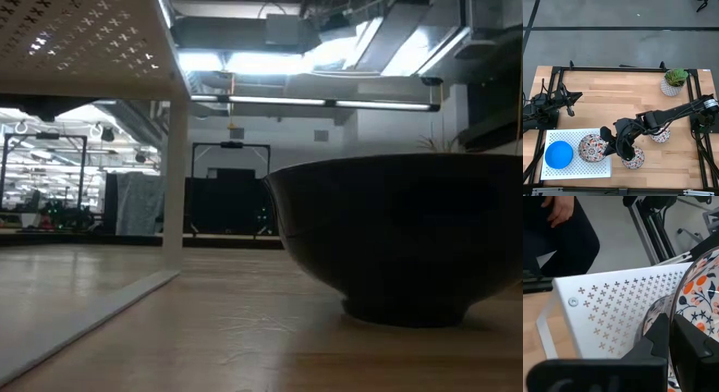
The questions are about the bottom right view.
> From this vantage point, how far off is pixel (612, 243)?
151.3 cm.
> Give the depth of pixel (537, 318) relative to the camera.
32.8 cm.
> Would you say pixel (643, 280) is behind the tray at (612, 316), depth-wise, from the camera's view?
Yes.
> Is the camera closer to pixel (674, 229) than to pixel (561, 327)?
No.
